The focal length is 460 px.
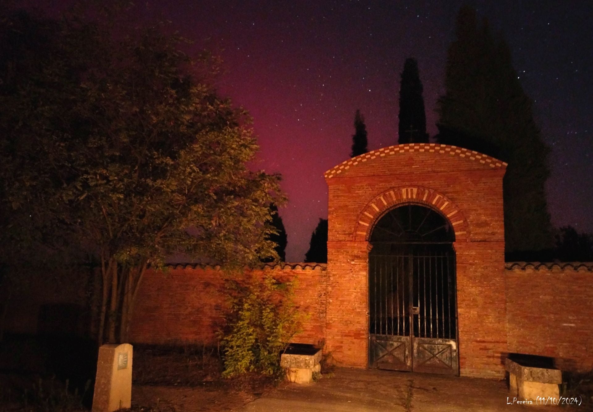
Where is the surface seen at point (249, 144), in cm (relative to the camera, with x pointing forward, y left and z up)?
(912, 93, 123)

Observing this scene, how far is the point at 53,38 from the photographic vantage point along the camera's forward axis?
860 cm

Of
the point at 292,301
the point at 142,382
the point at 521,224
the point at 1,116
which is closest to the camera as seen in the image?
the point at 1,116

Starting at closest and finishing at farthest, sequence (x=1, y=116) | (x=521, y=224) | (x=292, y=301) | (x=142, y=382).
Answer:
(x=1, y=116), (x=142, y=382), (x=292, y=301), (x=521, y=224)

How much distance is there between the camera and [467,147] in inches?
578

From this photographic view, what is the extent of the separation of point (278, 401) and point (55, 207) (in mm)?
5097

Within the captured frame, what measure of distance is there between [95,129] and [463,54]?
12810 millimetres

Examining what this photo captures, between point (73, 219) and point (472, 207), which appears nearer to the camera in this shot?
point (73, 219)

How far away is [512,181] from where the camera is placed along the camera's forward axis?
554 inches

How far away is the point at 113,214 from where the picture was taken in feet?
26.6

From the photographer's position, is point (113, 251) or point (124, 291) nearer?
point (113, 251)

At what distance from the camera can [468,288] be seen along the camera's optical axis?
10.0 metres

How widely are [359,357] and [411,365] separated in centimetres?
115

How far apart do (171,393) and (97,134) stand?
484 cm

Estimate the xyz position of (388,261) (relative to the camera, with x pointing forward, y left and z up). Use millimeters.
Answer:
(17328, -3484, -2120)

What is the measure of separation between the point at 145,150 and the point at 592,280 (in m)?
9.28

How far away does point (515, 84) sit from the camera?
15.2 m

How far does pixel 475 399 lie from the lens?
819 centimetres

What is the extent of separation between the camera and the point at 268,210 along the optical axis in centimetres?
967

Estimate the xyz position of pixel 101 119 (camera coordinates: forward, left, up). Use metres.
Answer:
(8.19, 3.49, 1.55)

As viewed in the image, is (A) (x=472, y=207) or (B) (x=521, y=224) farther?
(B) (x=521, y=224)

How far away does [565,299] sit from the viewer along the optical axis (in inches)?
375

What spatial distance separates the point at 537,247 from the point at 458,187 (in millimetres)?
5358
